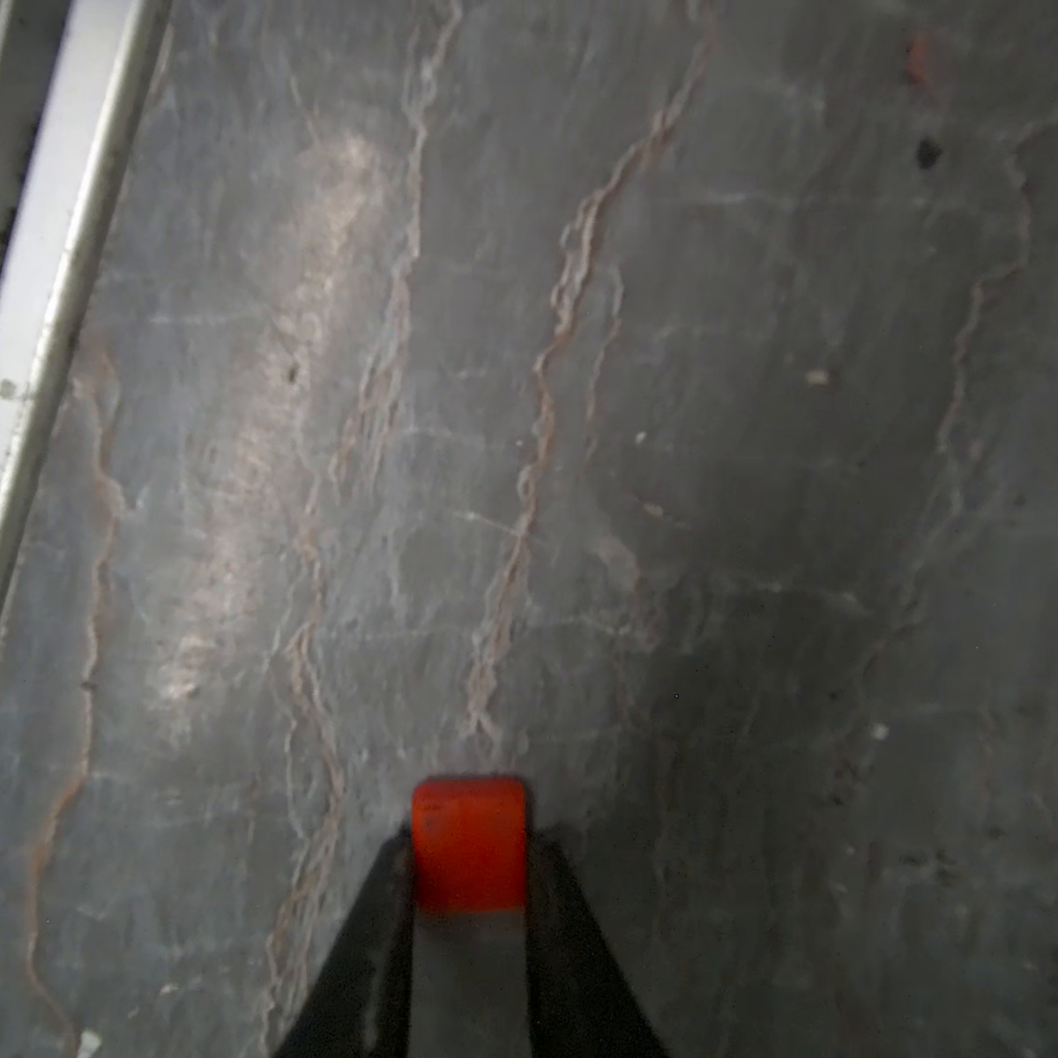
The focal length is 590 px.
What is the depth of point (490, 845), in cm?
9.0
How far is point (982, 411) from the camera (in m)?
0.086
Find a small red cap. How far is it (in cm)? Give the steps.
Pixel: (466, 813)
Opposite edges: (413, 846), (526, 844)
Span in pixels = √((526 - 413)² + (846 - 844)²) = 113 px
Real span ≈ 1.7 cm
Depth = focal length × real span / span in pixels = 590 × 1.7 / 113 = 8.9 cm
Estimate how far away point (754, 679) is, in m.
0.092
